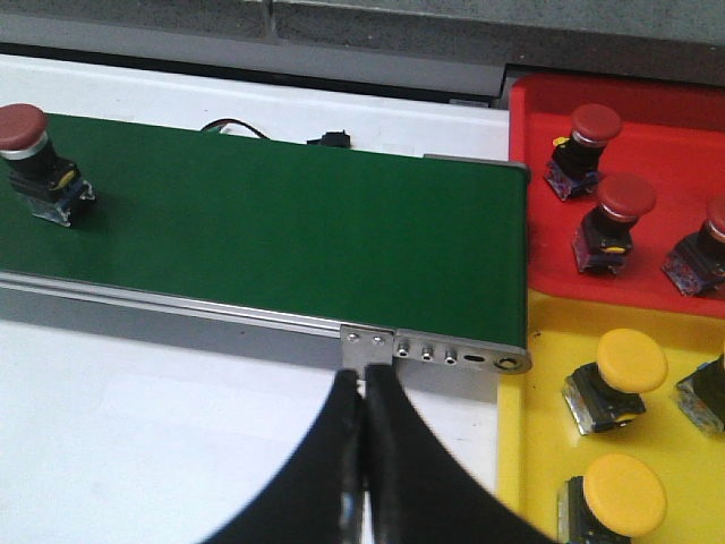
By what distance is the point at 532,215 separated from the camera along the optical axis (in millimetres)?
467

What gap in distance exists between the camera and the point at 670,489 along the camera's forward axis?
337mm

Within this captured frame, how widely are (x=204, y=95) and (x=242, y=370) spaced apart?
313mm

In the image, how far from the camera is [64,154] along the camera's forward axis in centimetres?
41.9

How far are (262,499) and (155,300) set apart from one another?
0.301 m

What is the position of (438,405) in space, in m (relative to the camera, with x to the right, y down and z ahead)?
(0.054, 0.098, 0.374)

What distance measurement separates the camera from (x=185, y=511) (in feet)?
1.104

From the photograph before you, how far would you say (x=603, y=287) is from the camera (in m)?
0.387

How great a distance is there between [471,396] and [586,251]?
0.140 m

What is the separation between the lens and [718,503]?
13.06 inches

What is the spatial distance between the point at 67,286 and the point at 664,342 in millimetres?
398

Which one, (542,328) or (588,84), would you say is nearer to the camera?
(542,328)

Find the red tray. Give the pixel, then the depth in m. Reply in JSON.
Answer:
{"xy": [647, 115], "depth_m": 0.525}

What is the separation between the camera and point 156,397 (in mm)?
380

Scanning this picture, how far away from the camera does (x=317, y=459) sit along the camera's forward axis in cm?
7.8

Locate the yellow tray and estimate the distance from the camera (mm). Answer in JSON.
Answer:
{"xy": [534, 455], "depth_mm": 350}

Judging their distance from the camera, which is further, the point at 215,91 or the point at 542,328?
the point at 215,91

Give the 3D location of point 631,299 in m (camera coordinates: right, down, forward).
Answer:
(0.185, 0.028, 0.381)

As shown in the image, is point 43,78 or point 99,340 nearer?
point 99,340
